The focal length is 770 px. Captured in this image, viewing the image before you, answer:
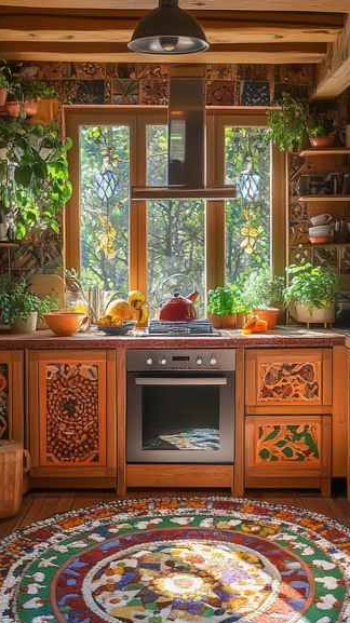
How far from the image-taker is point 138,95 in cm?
477

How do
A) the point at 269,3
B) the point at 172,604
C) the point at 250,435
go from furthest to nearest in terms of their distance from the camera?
1. the point at 250,435
2. the point at 269,3
3. the point at 172,604

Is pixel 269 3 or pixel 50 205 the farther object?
pixel 50 205

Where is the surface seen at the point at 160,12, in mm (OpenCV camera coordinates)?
(-54, -1116, 2836)

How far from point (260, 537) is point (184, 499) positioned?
66 cm

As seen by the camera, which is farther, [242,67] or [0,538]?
[242,67]

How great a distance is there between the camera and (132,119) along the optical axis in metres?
4.88

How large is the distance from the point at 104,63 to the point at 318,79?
51.9 inches

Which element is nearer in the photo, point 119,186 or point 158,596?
point 158,596

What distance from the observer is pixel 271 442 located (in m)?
4.23

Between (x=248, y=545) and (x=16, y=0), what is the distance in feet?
8.82

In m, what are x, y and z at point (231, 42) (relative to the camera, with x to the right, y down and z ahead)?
(0.32, -1.51, 4.28)

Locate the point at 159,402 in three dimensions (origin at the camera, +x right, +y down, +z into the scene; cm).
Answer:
(-9, 49, 421)

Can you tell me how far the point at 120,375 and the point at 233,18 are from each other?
1957 millimetres

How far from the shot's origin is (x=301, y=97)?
189 inches

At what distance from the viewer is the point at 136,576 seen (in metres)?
3.16

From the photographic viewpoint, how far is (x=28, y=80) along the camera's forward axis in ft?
15.3

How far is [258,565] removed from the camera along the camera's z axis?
327 cm

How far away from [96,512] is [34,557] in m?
0.64

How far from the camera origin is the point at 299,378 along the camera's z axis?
13.9ft

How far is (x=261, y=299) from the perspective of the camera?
15.7 ft

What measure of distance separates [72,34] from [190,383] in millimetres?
1931

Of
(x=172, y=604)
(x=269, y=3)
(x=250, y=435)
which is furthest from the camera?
(x=250, y=435)
